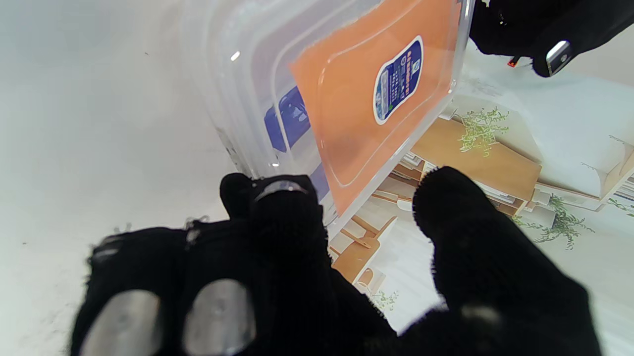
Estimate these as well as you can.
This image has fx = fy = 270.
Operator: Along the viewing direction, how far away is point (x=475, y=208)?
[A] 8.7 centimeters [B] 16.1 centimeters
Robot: A
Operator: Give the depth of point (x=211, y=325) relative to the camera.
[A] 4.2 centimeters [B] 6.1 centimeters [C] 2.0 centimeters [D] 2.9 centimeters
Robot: B
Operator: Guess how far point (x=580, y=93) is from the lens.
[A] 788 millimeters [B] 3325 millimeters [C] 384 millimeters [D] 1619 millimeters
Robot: A
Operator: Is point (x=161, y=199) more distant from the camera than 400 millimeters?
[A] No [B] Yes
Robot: A
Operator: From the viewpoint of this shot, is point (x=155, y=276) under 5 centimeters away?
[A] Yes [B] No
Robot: B
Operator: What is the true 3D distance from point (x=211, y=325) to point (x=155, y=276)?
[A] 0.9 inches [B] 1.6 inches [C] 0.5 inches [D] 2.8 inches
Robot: A
